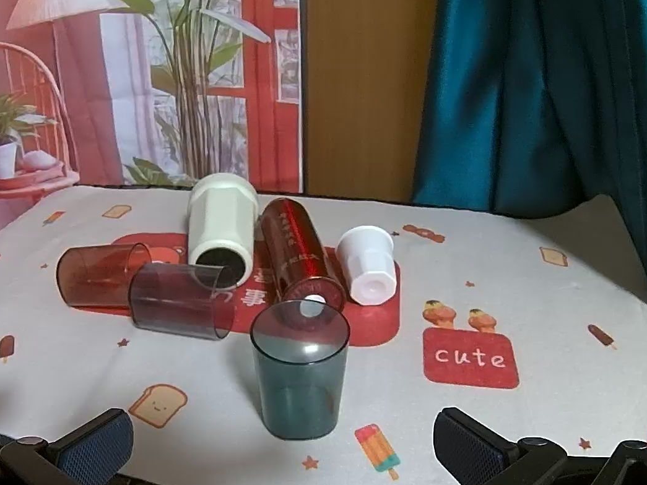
If your gaze crosses the photo side to side and lands on the small white cup at pixel (x=365, y=252) earlier than the red translucent cup at pixel (x=96, y=274), which edge is it heading toward, right or left?
left

If the red translucent cup at pixel (x=96, y=274) is nudged a bit to the right in the camera view, does the horizontal gap between it and the small white cup at pixel (x=365, y=252) shrink?
yes

